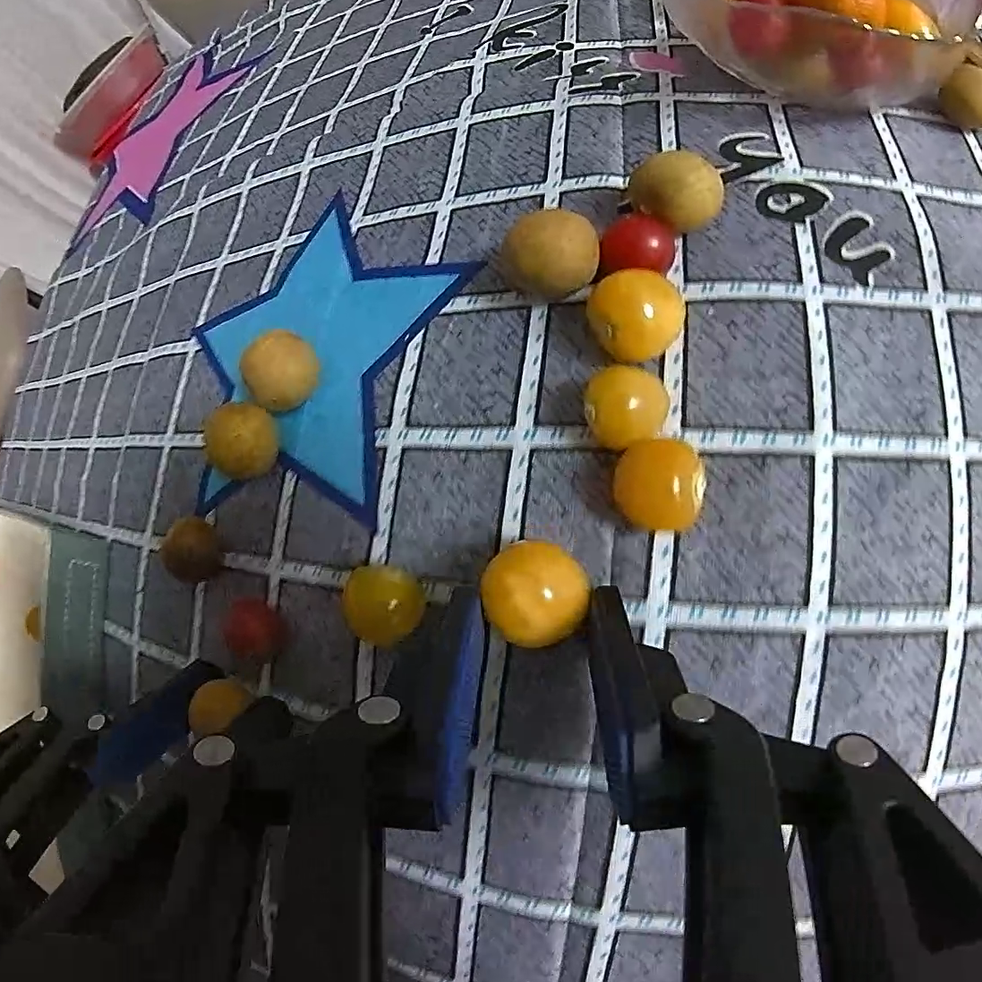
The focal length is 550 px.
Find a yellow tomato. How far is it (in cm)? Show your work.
Location: (632, 310)
Edges: (601, 280), (667, 346)
Size in the image = √((667 − 601)² + (346 − 280)²) = 93 px
Real size ≈ 2.3 cm
Depth = focal length × real size ÷ size in the image = 550 × 2.3 ÷ 93 = 13.6 cm
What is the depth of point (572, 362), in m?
0.146
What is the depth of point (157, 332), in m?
0.215
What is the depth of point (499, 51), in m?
0.189
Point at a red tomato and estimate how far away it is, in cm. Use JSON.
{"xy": [636, 242], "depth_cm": 13.1}
